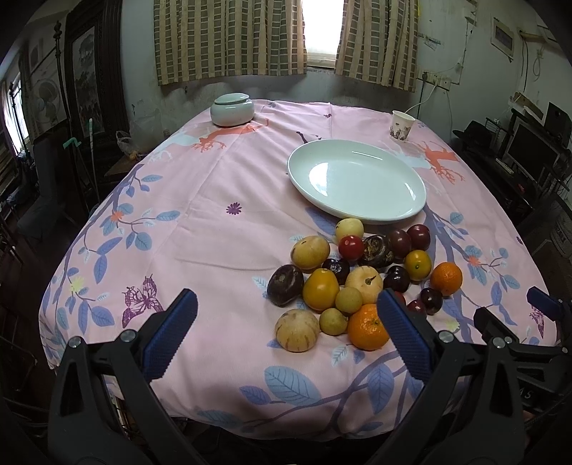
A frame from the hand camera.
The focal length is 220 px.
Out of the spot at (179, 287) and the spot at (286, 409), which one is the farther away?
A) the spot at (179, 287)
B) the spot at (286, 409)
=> A
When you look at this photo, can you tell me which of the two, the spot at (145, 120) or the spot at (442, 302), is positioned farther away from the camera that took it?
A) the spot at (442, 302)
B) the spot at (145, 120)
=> B
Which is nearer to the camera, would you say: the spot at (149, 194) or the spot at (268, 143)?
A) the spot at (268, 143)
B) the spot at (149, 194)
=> B
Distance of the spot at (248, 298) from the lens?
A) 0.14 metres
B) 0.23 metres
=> B
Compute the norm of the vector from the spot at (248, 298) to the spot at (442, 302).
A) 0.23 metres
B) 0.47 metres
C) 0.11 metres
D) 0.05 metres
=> A
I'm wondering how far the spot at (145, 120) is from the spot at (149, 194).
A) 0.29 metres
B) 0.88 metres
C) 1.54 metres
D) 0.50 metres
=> B
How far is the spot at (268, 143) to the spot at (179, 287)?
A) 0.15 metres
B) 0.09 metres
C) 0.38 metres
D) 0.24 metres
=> C
